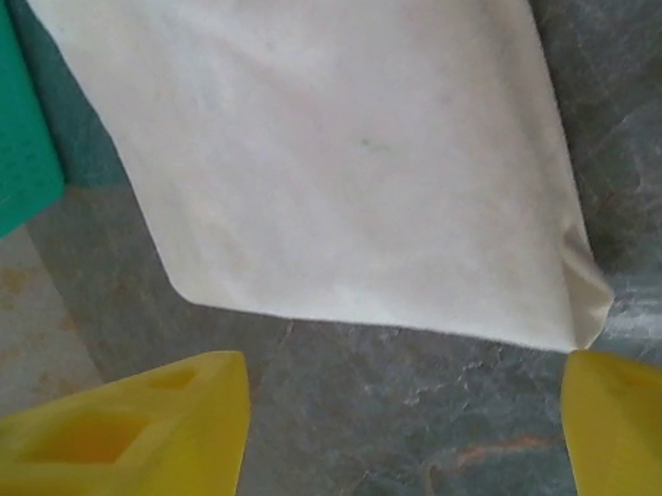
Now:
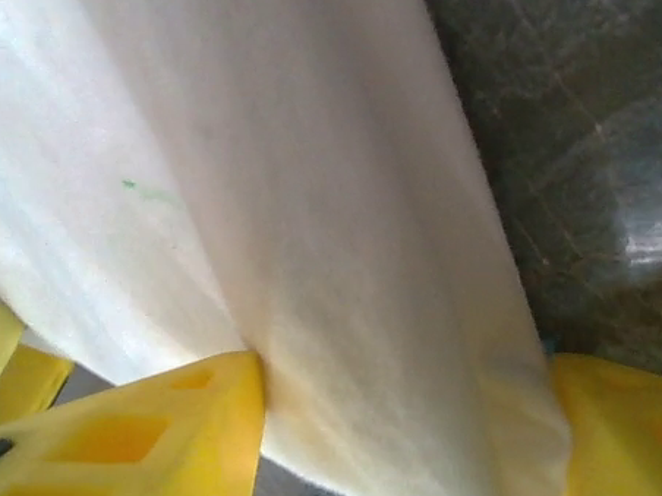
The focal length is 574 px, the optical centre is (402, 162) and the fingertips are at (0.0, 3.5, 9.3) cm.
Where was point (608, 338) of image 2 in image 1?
[628, 243]
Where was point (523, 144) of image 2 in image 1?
[587, 128]
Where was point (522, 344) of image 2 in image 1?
[581, 238]
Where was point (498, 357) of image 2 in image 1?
[571, 241]
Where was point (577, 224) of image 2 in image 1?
[614, 172]
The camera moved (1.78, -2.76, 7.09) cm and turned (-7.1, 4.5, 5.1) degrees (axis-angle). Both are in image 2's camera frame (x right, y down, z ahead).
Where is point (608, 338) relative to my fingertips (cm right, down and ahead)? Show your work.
Same point in image 1: (628, 243)
Lens distortion: small
Without the rotation = (628, 243) rotated by (7.1, -4.5, -5.1) degrees = (579, 153)
Shift in y = 153 - 338 = -185 px
Pixels from centre = 153 - 162 = -9 px
Depth = (focal length × move down - pixels from centre × move ahead) / shift = (574 × (-2.76) - (-9) × 7.09) / (-185) = (-1584.24 - (-63.81)) / (-185) = -1520.43 / (-185) = 8.2 cm
Right of the camera = (x - centre x) × depth / focal length = (608 - 402) × 8.2 / 574 = 2.9 cm
Down from the camera = (y - centre y) × depth / focal length = (338 - 162) × 8.2 / 574 = 2.5 cm
Offset = (right, down, depth) - fingertips = (2.9, 2.5, 8.2) - (0.0, 3.5, 9.3) = (2.9, -1.0, -1.1) cm
Between the fingers? maybe
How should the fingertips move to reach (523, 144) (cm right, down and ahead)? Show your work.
Same point in image 1: (587, 128)
Lens distortion: small
Without the rotation = (587, 128) rotated by (7.1, -4.5, -5.1) degrees = (534, 43)
Shift in y = 43 - 144 = -101 px
Pixels from centre = 43 - 162 = -119 px
Depth = (focal length × move down - pixels from centre × move ahead) / shift = (574 × (-2.76) - (-119) × 7.09) / (-101) = (-1584.24 - (-843.71)) / (-101) = -740.53 / (-101) = 7.3 cm
Right of the camera = (x - centre x) × depth / focal length = (523 - 402) × 7.3 / 574 = 1.5 cm
Down from the camera = (y - centre y) × depth / focal length = (144 - 162) × 7.3 / 574 = -0.2 cm
Offset = (right, down, depth) - fingertips = (1.5, -0.2, 7.3) - (0.0, 3.5, 9.3) = (1.5, -3.7, -2.0) cm
Between the fingers? no
